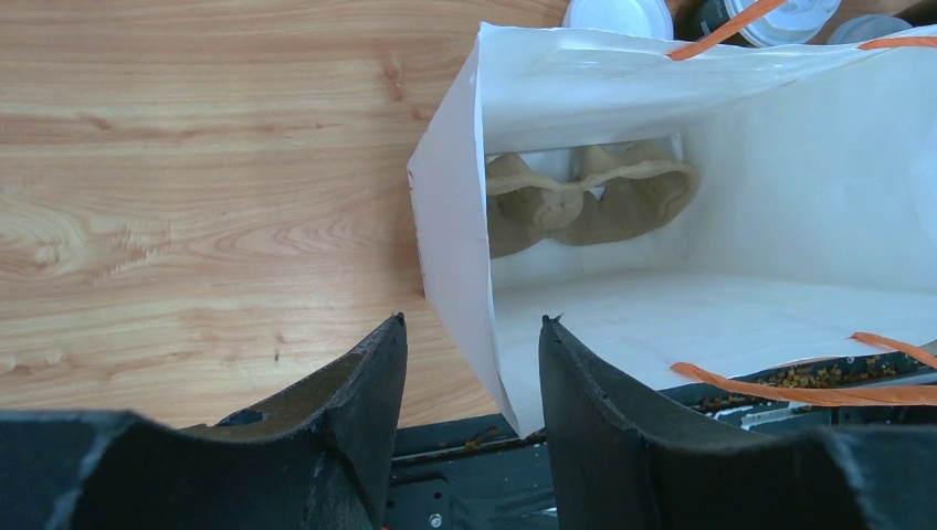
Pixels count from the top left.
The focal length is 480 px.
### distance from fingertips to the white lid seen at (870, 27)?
Approximately 0.414 m

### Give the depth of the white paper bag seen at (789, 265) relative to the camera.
Approximately 0.283 m

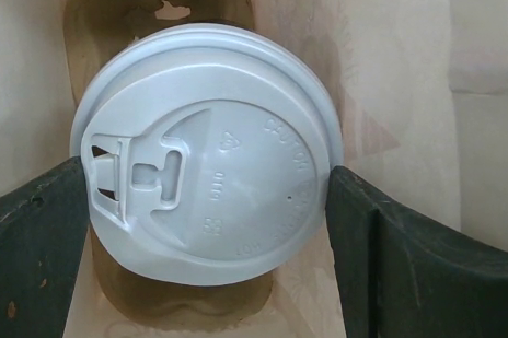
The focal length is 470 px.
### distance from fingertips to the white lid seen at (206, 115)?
Approximately 0.024 m

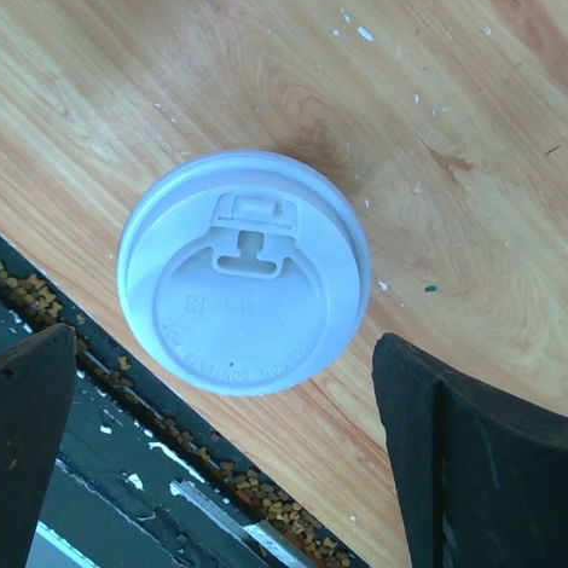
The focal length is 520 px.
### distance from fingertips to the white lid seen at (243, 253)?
Approximately 0.034 m

